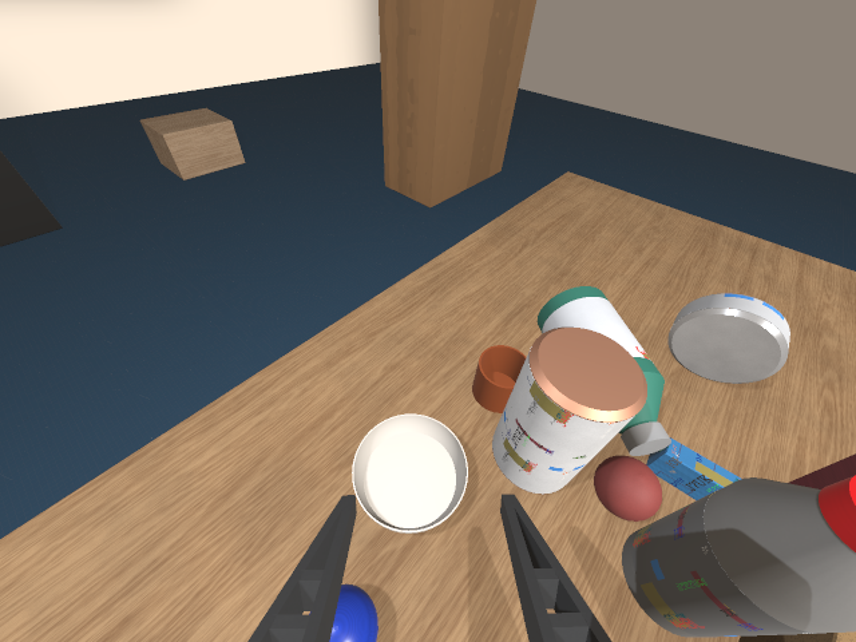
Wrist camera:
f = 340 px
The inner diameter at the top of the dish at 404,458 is 0.081 m.
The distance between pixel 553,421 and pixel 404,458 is 0.128 m.
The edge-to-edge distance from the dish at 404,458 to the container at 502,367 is 0.048 m.
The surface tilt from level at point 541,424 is 90°.
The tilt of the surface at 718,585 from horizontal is 90°.
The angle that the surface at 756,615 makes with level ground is 90°.
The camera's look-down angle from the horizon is 46°.
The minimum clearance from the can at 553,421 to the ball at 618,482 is 0.011 m.
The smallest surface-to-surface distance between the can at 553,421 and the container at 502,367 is 0.006 m.
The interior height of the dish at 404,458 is 0.019 m.
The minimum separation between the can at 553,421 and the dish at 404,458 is 0.027 m.
